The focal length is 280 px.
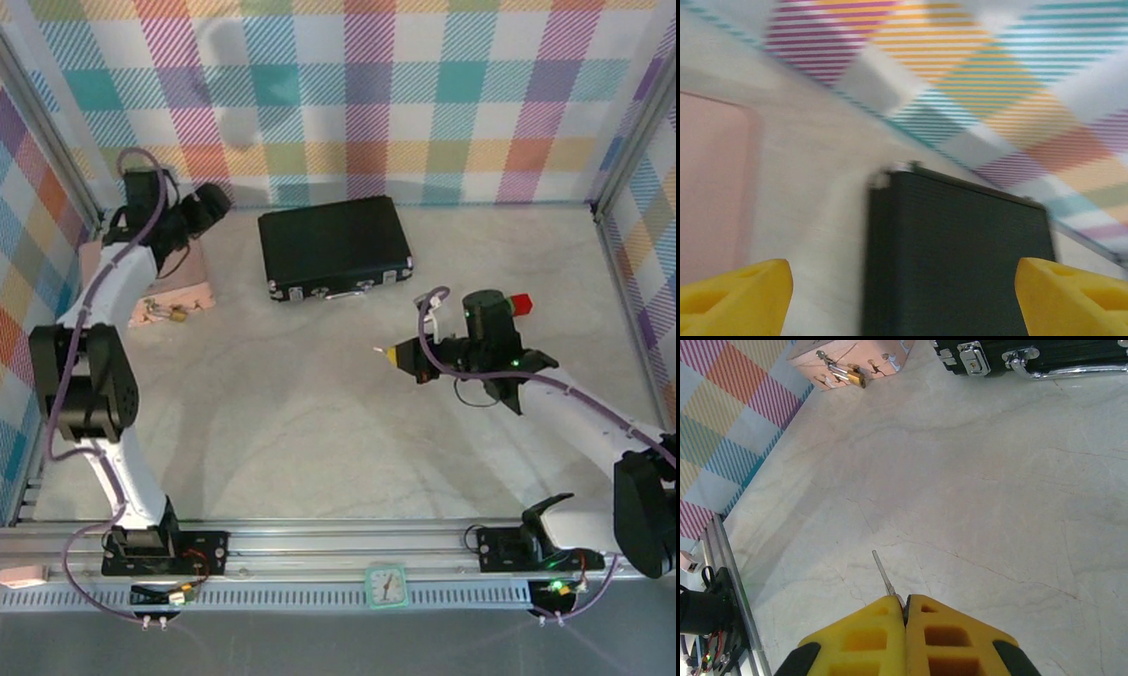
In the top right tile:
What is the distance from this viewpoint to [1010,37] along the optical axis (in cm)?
25.5

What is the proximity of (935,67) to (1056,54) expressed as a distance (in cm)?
11.6

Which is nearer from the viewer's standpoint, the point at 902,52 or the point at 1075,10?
the point at 1075,10

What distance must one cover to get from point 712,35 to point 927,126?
26.1 cm

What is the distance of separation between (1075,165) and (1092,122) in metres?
0.104

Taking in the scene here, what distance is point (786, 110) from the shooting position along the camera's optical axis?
293mm

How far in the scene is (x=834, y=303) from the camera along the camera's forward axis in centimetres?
26.6

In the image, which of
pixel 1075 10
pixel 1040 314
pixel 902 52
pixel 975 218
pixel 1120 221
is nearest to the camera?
pixel 1040 314

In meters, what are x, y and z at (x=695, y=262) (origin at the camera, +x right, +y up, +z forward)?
(-0.162, -0.073, 0.212)

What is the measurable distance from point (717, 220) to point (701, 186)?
31mm

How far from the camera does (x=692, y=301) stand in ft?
0.225

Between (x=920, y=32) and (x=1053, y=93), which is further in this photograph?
(x=1053, y=93)

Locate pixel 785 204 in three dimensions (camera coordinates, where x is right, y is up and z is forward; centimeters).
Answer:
(-11.4, -3.5, 26.5)

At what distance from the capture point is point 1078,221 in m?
0.593

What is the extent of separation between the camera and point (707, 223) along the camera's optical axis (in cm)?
22.4

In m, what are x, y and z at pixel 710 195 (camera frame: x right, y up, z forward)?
(-0.163, -0.023, 0.231)

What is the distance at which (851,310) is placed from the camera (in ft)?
0.899

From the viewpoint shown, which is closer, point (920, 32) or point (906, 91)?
point (920, 32)

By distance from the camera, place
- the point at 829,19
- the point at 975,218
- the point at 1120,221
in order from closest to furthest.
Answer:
the point at 829,19
the point at 975,218
the point at 1120,221

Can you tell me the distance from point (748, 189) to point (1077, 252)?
64.0 cm

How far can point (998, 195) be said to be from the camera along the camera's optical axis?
36.4 cm

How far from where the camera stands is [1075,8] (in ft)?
0.739

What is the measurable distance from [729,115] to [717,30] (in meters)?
0.095
